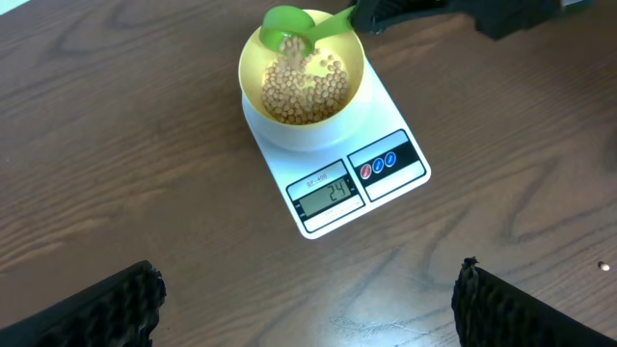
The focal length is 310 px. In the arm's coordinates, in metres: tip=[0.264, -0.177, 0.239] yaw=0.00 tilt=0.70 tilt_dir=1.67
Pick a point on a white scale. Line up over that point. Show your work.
White scale: at (337, 181)
Going straight down, the gripper lands at: (327, 259)
Offset right in the picture ≈ 0.011 m
Offset up in the picture ≈ 0.079 m
Picture right, in the arm's axes = (cos(yaw), sin(yaw)) = (cos(0.00), sin(0.00)) = (1.000, 0.000)
Picture up, in the arm's axes = (-sin(yaw), cos(yaw)) = (0.000, 1.000)
Move = offset right × picture right + offset up × picture up = 0.011 × (1.000, 0.000) + 0.079 × (0.000, 1.000) = (0.011, 0.079) m
Target = tip + move = (0.264, -0.177) + (0.011, 0.079) = (0.275, -0.098) m
Length of the move = √(0.011² + 0.079²) = 0.080 m
Lined up before the move (within 0.02 m)? 0.080 ≥ 0.02, so no
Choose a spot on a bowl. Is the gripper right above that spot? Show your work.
Bowl: at (303, 138)
Going straight down, the gripper lands at: (327, 259)
Offset right in the picture ≈ -0.022 m
Offset up in the picture ≈ 0.110 m
Picture right, in the arm's axes = (cos(yaw), sin(yaw)) = (cos(0.00), sin(0.00)) = (1.000, 0.000)
Picture up, in the arm's axes = (-sin(yaw), cos(yaw)) = (0.000, 1.000)
Move = offset right × picture right + offset up × picture up = -0.022 × (1.000, 0.000) + 0.110 × (0.000, 1.000) = (-0.022, 0.110) m
Target = tip + move = (0.264, -0.177) + (-0.022, 0.110) = (0.242, -0.067) m
Length of the move = √((-0.022)² + 0.110²) = 0.112 m
Lined up (within 0.02 m)? 0.112 ≥ 0.02, so no
